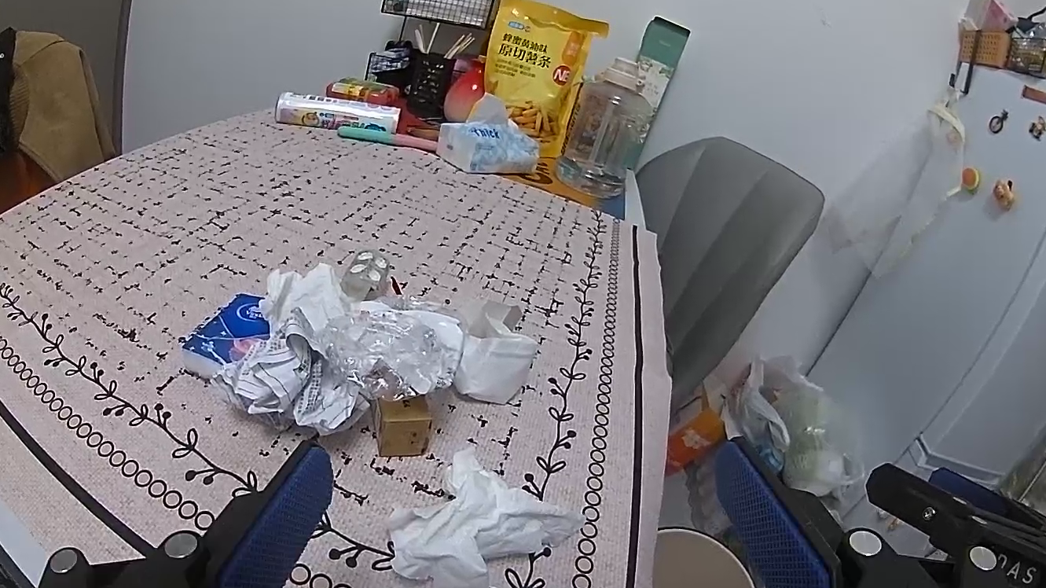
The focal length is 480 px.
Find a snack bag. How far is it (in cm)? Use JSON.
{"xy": [537, 51], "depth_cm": 77.7}
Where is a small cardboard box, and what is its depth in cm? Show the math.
Position in the image: (401, 424)
Edge pixels: (375, 430), (431, 424)
Apparent size = √((431 - 375)² + (430 - 424)²) = 56 px
Real size ≈ 2.9 cm
Distance from the camera = focal length · real size / apparent size = 480 · 2.9 / 56 = 24.9 cm
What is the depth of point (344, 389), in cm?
22.4
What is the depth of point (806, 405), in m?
0.992
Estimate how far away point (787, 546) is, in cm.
7.4
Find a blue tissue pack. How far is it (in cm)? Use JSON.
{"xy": [227, 335], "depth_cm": 25.7}
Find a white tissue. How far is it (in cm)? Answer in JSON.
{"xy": [445, 545], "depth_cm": 17.9}
